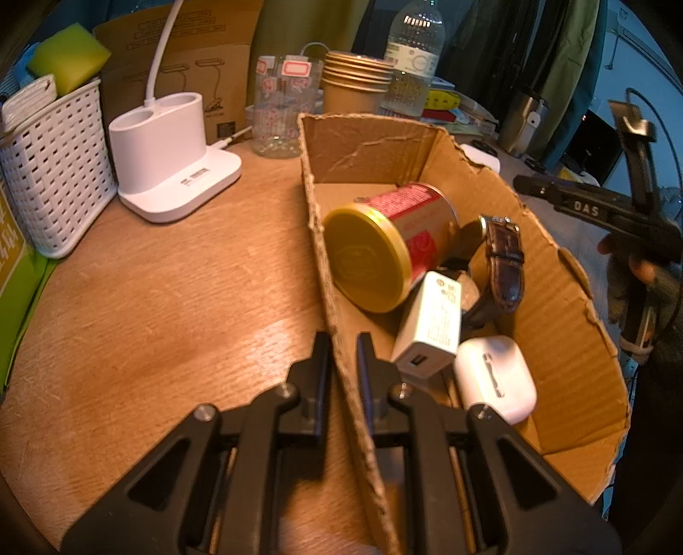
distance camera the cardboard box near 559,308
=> roughly 10.4 centimetres
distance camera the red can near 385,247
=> roughly 10.8 centimetres
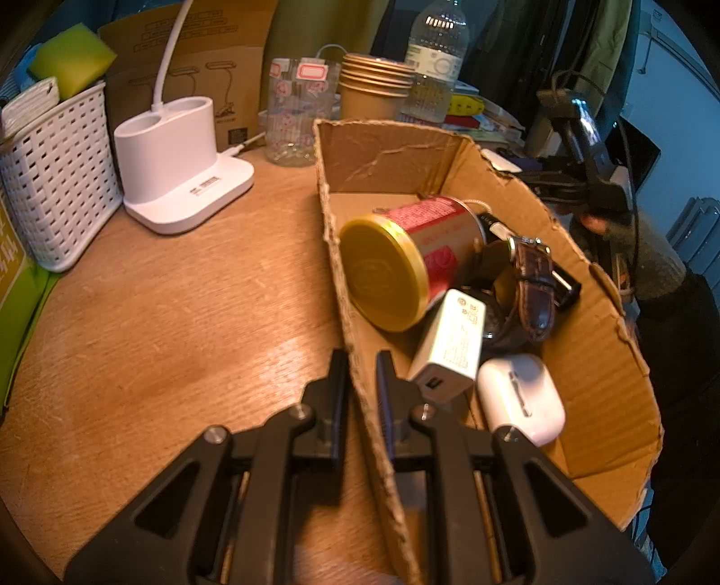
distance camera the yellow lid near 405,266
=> roughly 10.8 centimetres
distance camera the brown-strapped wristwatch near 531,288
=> roughly 9.9 centimetres
